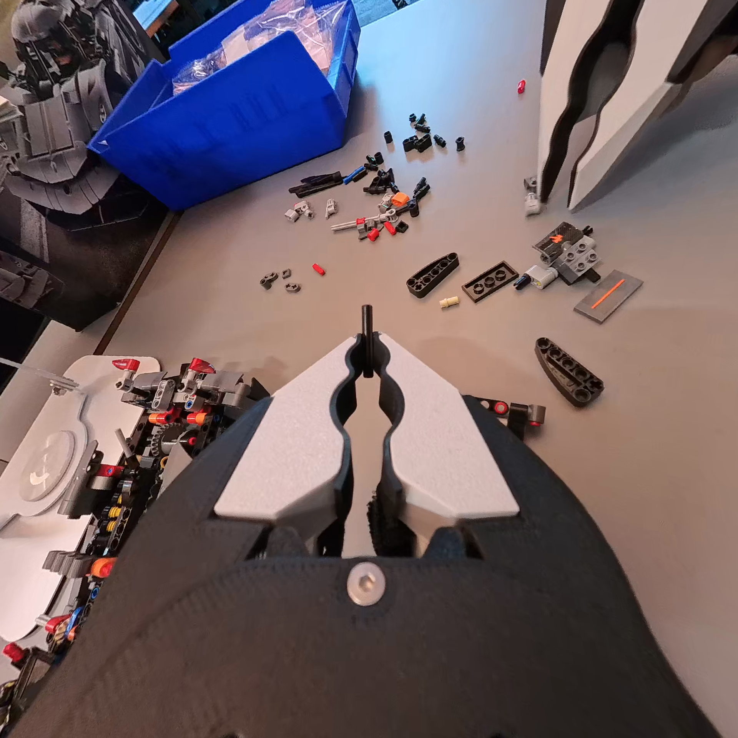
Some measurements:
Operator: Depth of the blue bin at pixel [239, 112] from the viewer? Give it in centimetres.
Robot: 31.3
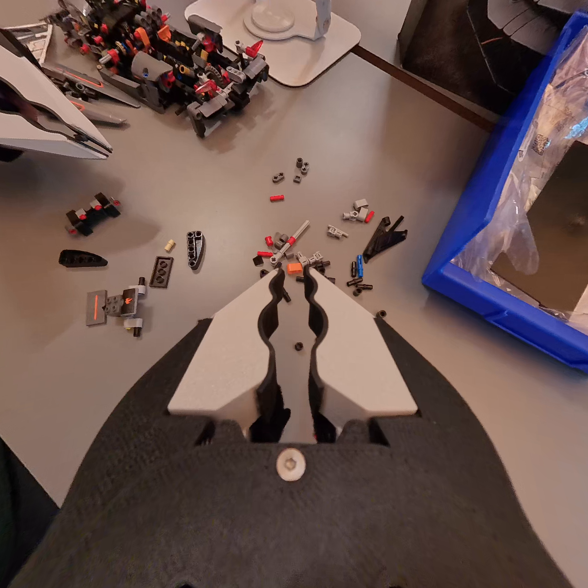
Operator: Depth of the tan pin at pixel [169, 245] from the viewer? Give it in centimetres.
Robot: 24.8
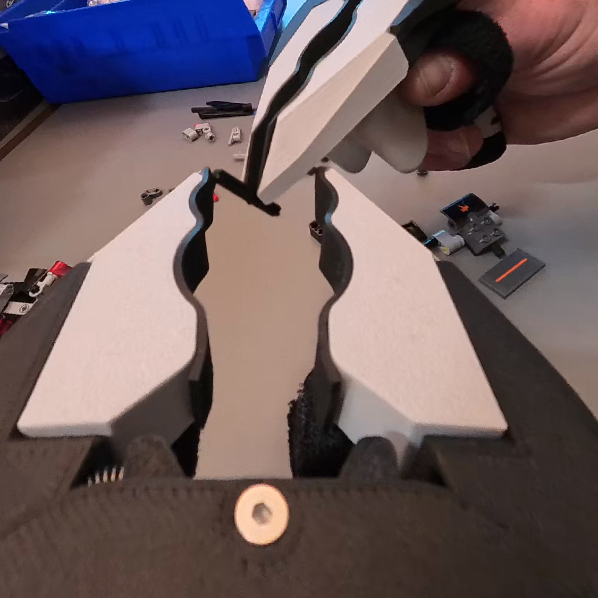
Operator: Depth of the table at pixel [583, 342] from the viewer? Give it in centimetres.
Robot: 22.1
